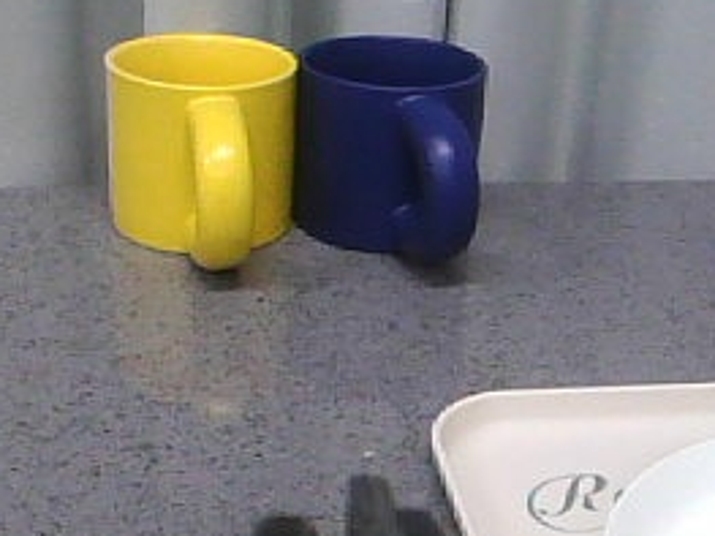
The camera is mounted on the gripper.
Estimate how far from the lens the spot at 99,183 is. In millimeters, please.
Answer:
The camera is 697 mm from the spot at 99,183.
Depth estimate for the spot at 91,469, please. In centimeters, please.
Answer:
45.1 cm or so.
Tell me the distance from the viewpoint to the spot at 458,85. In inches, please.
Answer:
Approximately 23.8 in.
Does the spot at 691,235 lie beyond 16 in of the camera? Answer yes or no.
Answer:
Yes.
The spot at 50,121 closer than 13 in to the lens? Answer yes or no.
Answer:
No.
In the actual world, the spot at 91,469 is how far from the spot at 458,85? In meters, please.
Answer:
Approximately 0.254 m.
